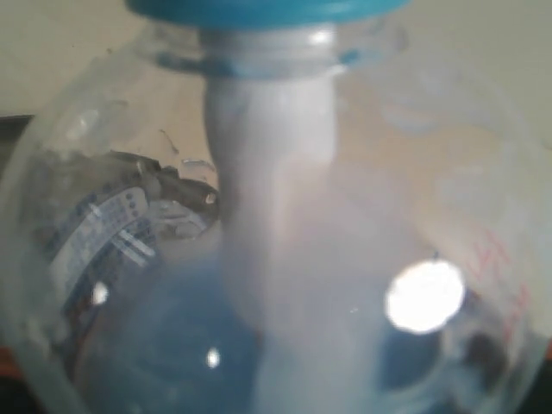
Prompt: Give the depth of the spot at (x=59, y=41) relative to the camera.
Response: 428mm.

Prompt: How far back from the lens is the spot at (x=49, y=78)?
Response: 382mm or so.

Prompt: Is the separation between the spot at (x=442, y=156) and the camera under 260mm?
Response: No.

